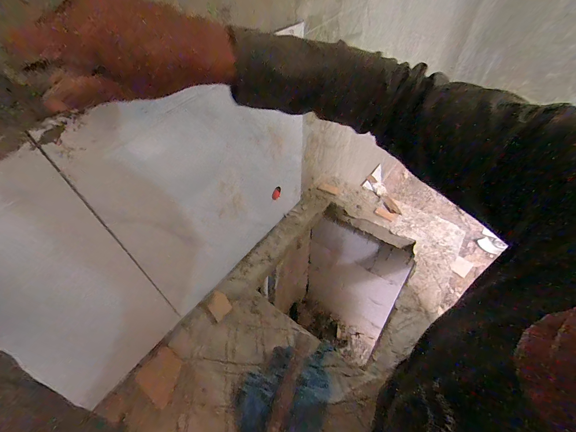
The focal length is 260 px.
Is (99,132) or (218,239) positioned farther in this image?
(218,239)

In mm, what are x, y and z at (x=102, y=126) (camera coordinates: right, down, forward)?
(-220, -107, 310)

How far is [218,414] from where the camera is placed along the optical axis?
1.691 feet

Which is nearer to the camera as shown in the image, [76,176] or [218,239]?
[76,176]

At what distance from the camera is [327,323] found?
1.645 meters

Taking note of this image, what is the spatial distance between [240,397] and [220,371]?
0.077 meters

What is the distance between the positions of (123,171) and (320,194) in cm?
66.5

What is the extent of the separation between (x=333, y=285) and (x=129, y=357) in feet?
3.541

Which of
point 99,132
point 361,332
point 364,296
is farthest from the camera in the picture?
point 361,332

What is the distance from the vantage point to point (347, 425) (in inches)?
19.61

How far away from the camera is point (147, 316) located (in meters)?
0.529

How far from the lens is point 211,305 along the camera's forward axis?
66.7 centimetres

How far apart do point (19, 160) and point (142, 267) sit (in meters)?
0.245

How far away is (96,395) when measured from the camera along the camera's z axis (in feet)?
1.479

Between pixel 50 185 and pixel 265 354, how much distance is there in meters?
0.510

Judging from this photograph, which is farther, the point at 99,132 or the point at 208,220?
the point at 208,220

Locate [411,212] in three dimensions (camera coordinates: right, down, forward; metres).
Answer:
(0.414, -0.012, 0.871)

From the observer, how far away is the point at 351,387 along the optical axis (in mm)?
542

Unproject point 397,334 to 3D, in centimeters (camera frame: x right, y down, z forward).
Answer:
(25.9, 27.9, 61.4)

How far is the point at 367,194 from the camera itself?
934 mm

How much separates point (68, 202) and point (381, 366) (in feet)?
2.105

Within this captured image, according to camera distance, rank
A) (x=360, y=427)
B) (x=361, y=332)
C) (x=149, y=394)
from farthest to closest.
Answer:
(x=361, y=332)
(x=149, y=394)
(x=360, y=427)

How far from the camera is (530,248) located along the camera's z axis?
33.9 cm
